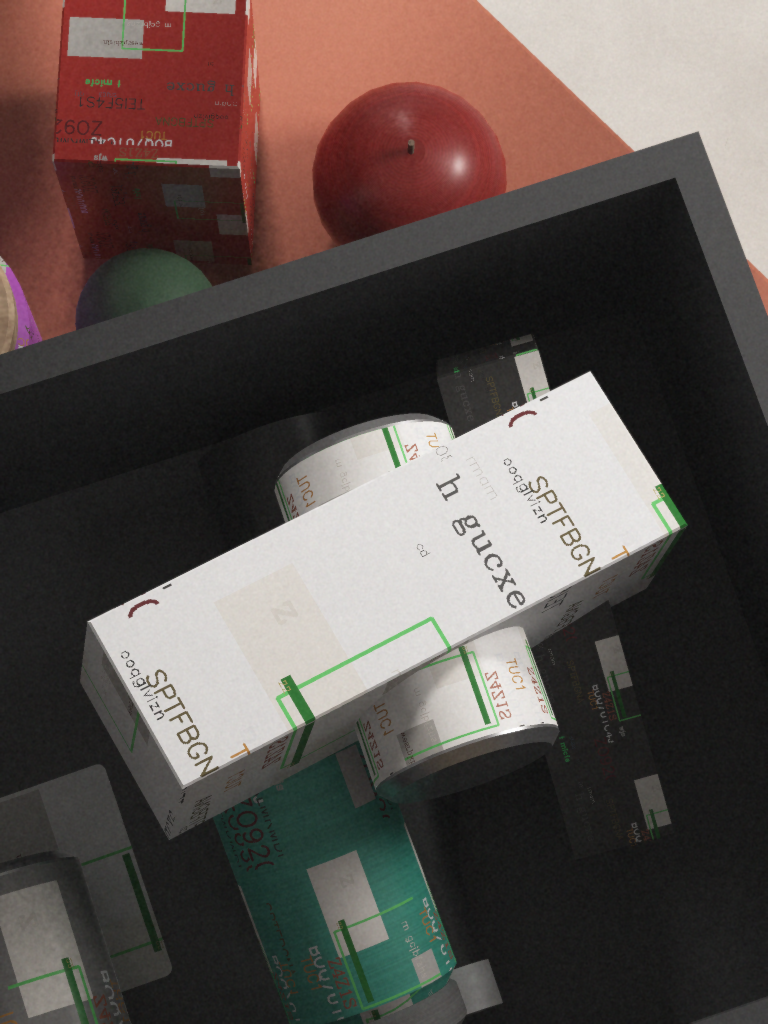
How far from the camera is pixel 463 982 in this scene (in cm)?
107.9

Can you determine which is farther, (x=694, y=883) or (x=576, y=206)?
(x=694, y=883)

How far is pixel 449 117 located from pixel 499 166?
0.094ft

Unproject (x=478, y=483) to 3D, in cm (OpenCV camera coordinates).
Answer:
(3.2, -1.0, 99.8)

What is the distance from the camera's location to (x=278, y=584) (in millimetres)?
976

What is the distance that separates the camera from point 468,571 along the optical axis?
3.236ft

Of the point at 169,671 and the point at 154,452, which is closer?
the point at 169,671

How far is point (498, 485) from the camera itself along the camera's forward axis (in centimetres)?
99.9

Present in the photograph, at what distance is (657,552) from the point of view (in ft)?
3.338

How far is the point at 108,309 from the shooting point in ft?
3.690

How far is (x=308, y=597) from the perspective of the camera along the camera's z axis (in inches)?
38.40

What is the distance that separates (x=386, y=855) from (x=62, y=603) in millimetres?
194

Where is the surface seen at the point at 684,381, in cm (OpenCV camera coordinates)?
(11.4, -5.0, 111.8)

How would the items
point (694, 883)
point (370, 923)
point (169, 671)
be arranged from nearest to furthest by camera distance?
point (169, 671), point (370, 923), point (694, 883)

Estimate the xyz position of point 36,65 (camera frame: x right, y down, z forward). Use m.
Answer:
(-0.142, -0.183, 1.201)

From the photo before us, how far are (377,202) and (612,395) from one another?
0.128 m

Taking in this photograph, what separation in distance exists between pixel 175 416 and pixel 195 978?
8.47 inches

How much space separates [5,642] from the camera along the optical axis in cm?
114.9

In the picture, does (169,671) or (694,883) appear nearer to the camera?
(169,671)

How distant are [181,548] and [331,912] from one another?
0.193 meters

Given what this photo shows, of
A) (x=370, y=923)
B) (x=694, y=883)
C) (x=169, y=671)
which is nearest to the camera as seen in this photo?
(x=169, y=671)

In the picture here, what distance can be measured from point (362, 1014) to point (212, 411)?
0.239m

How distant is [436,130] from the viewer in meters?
1.124
